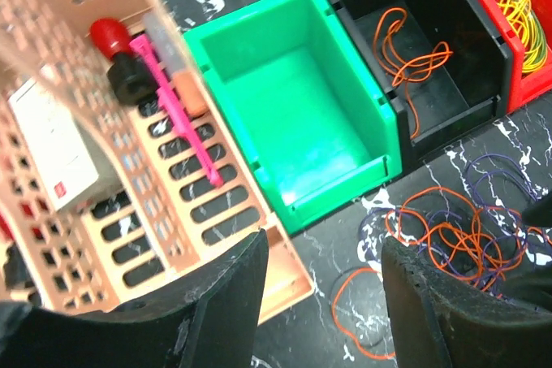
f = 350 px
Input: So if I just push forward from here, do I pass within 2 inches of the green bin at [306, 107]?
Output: Nope.
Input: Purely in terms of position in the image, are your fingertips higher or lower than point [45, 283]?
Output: Higher.
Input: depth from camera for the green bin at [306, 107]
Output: 14.1 inches.
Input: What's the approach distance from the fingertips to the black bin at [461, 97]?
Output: 9.4 inches.
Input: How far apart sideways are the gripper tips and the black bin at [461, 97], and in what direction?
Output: Right by 5.7 inches.
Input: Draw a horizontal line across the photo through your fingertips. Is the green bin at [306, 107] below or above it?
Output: Above.
